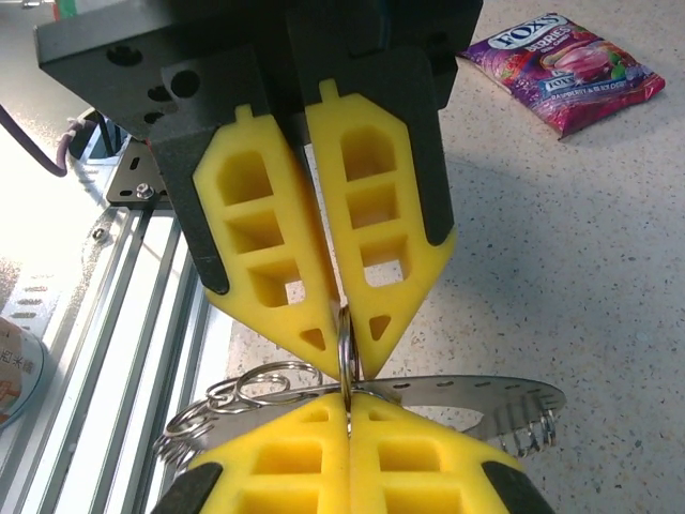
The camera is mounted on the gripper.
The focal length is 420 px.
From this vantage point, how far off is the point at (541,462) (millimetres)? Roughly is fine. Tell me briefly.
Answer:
Maybe 242 mm.
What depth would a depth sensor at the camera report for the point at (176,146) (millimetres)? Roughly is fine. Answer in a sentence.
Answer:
It's 88 mm away.
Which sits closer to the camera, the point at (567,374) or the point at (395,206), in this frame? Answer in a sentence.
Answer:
It's the point at (395,206).
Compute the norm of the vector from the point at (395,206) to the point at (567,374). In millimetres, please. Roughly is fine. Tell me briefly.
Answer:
Around 238 mm, point to point.
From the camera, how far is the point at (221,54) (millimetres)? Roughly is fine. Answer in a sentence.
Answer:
The camera is 90 mm from the point at (221,54).
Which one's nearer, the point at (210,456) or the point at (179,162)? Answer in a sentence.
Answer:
It looks like the point at (210,456) is nearer.
